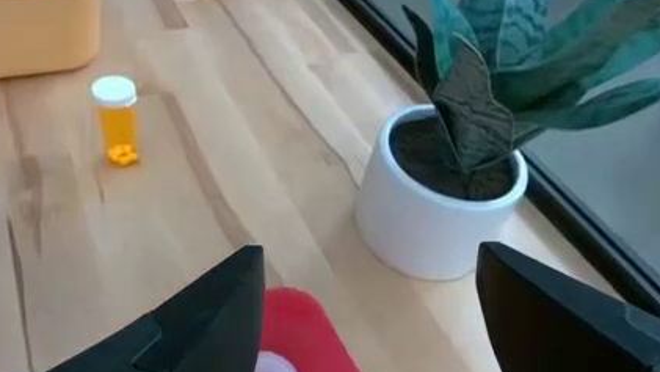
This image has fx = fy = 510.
(1) How far is the spot at (286, 352) away from the spot at (58, 264), in m?
Solution: 0.155 metres
(2) How far is the spot at (331, 234) away from the spot at (383, 264), in m?
Solution: 0.040 metres
(3) How far is the spot at (422, 368) away from the spot at (362, 360), in m?
Solution: 0.035 metres
(4) Distance from camera: which is greater, the spot at (383, 264) or the spot at (286, 352)?
Solution: the spot at (383, 264)
